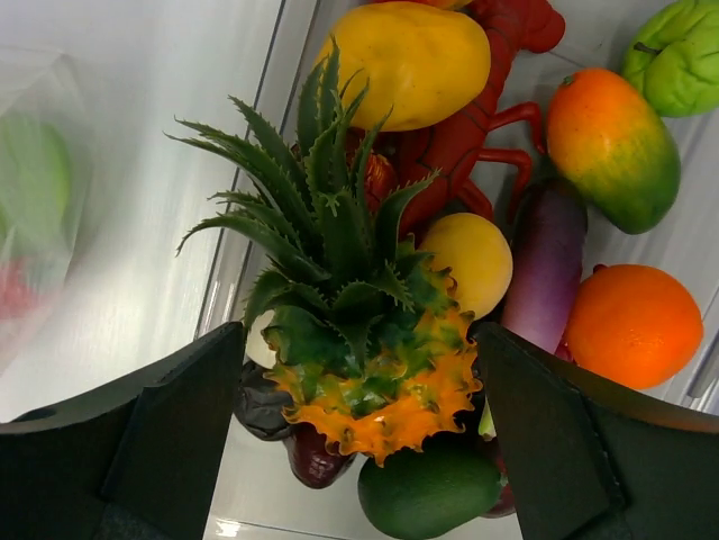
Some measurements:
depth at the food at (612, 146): 10.4 inches
